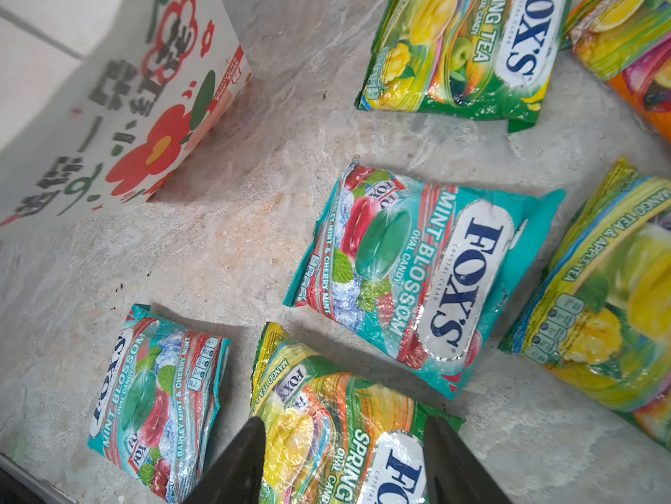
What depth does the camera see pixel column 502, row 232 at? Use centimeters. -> It's about 16.9 centimeters away.
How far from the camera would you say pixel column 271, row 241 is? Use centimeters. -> It's roughly 28.5 centimeters from the lens.
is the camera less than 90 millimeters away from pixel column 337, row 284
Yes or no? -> no
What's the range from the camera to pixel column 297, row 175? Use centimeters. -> I'd estimate 29.6 centimeters.
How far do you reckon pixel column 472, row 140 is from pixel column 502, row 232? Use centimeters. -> My estimate is 9.9 centimeters.
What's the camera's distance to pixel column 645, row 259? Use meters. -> It's 0.143 meters away.
